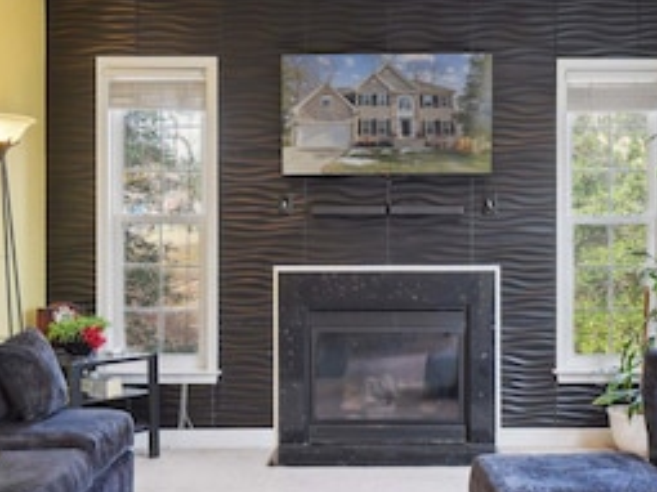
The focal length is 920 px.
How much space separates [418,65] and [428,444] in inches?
89.6

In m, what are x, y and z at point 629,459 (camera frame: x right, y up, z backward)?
(1.27, -0.90, -3.76)

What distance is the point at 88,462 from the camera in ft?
12.1

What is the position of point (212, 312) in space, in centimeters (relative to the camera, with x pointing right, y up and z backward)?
(-70, -41, -571)

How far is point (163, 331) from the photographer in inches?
229

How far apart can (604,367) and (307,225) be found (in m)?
2.04

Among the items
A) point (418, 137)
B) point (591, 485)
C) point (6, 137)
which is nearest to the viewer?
point (591, 485)

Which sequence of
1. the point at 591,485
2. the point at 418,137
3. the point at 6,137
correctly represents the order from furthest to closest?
1. the point at 418,137
2. the point at 6,137
3. the point at 591,485

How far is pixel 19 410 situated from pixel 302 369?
1.87 m

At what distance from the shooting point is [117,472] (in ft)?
13.6

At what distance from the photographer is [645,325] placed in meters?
5.46

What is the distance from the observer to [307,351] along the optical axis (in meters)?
5.62

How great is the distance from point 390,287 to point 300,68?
1422 mm

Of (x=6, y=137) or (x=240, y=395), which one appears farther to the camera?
(x=240, y=395)

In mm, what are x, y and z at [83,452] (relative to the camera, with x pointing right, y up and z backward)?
(-959, -817, -3719)

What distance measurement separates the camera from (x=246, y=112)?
18.8 feet

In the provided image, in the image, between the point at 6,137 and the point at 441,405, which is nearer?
the point at 6,137

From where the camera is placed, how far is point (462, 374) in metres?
5.56

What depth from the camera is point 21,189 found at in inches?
215

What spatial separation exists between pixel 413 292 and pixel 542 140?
1.24m

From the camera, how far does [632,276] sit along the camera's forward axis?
18.6 ft

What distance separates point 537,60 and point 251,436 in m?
2.91

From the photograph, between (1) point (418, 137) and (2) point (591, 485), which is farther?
(1) point (418, 137)
